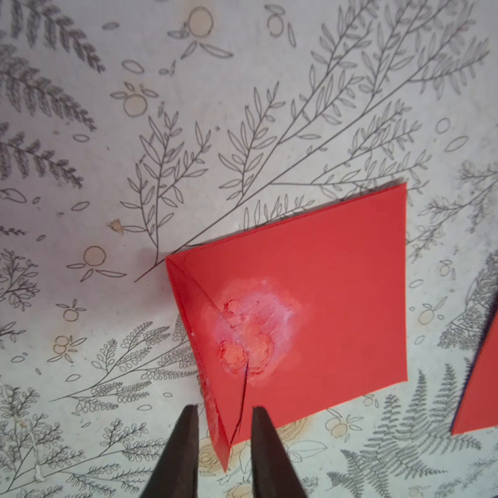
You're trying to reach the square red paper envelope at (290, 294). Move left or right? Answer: It's right for the square red paper envelope at (290, 294).
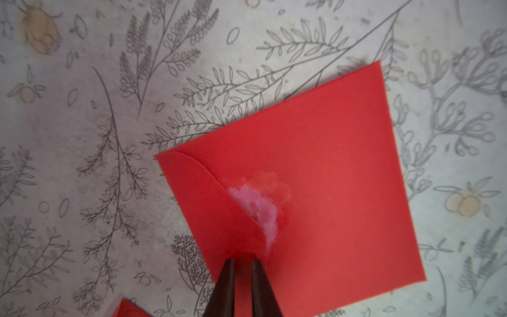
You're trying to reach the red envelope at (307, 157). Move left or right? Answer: It's right for the red envelope at (307, 157).
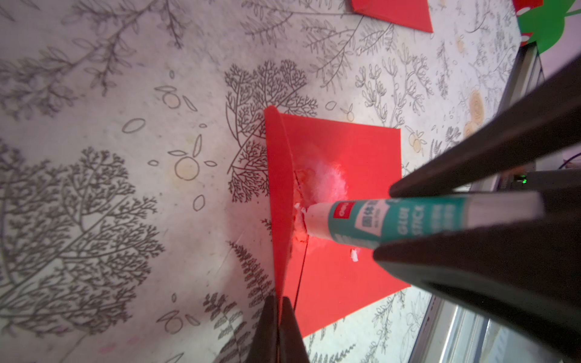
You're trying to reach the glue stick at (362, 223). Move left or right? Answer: It's right for the glue stick at (362, 223).
